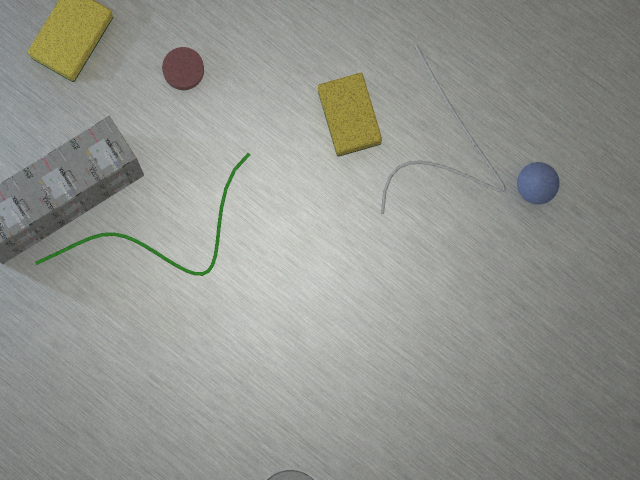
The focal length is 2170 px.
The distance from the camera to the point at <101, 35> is 293 centimeters.
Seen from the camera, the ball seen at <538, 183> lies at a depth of 286 centimeters.
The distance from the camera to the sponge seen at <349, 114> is 289 centimeters.
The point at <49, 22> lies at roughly 290 centimeters from the camera.
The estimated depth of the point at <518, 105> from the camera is 293 centimeters.
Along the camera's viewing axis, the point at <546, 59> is 294 centimeters out.
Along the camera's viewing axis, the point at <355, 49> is 294 centimeters out.
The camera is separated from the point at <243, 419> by 287 centimeters.
